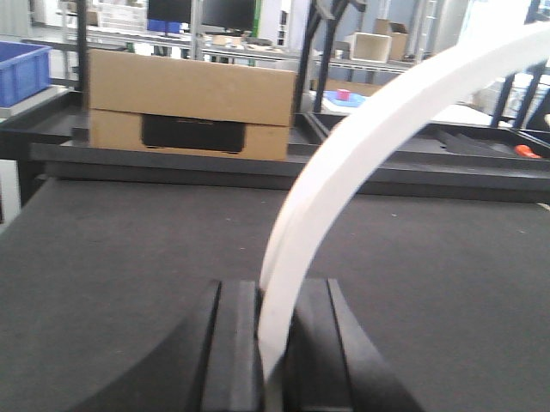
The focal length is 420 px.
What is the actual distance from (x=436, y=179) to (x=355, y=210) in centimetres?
25.4

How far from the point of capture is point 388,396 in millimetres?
67

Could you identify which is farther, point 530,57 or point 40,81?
point 40,81

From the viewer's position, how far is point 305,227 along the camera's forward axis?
0.289ft

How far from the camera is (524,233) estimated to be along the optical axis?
974 mm

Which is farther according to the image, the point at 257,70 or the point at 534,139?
the point at 534,139

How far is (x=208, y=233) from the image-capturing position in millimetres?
808

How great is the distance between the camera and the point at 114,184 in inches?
37.66

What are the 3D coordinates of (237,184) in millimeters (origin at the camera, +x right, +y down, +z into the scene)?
(-64, -5, 1006)

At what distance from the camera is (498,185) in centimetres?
111.3

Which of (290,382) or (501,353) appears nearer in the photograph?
(290,382)

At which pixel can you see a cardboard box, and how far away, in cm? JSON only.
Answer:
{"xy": [193, 103], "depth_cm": 93.8}

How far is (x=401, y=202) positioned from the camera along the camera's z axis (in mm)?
1056

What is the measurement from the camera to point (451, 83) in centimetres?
8.4

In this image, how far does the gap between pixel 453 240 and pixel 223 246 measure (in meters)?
0.493

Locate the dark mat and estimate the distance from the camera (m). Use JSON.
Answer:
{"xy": [130, 249], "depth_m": 0.734}

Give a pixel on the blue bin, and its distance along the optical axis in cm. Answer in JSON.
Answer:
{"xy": [21, 74], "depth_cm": 142.8}

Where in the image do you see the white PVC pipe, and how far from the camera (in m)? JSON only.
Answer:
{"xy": [344, 164], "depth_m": 0.085}

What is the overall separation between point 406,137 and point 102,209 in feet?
2.751

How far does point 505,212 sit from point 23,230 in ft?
3.543

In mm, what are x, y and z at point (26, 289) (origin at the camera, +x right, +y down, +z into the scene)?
(-342, 147, 614)
